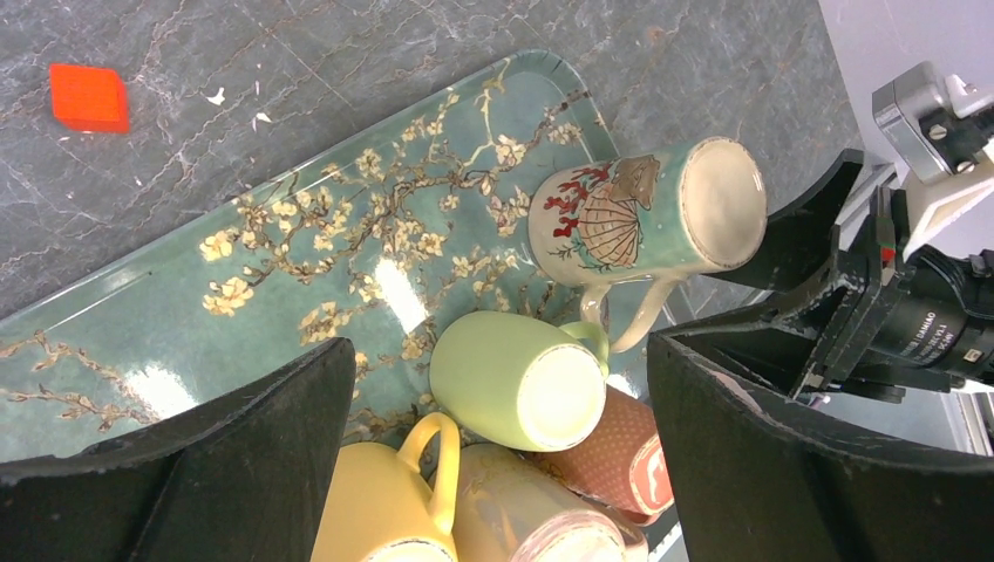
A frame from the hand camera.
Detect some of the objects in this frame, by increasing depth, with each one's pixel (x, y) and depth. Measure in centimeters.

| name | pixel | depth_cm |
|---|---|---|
| red block | [84, 98] | 24.1 |
| yellow mug | [379, 507] | 25.0 |
| green mug | [523, 383] | 26.1 |
| beige mug | [508, 509] | 27.7 |
| reddish brown mug | [620, 465] | 30.0 |
| green floral tray | [413, 224] | 33.7 |

